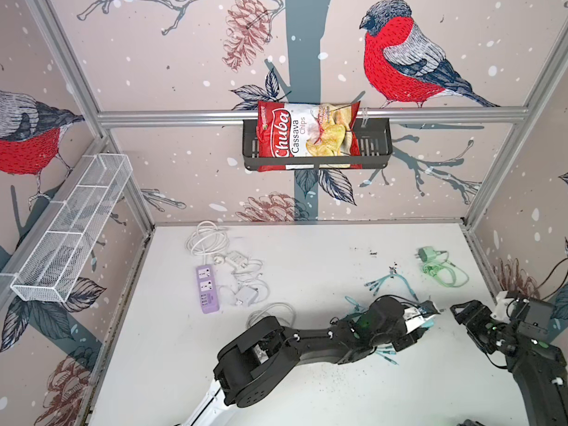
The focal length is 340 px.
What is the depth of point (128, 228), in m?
1.17
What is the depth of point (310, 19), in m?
0.82
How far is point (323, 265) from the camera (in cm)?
112.4
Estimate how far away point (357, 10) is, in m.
0.81
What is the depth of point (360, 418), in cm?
83.6
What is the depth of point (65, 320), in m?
0.84
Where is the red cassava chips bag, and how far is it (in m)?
(285, 129), 0.911 m
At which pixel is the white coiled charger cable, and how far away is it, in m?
(212, 240), 1.191 m
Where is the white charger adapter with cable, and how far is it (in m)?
(249, 287), 1.048 m
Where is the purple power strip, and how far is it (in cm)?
(208, 288), 103.0 cm
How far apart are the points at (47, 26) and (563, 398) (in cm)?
123.3
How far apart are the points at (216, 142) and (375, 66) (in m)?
0.51
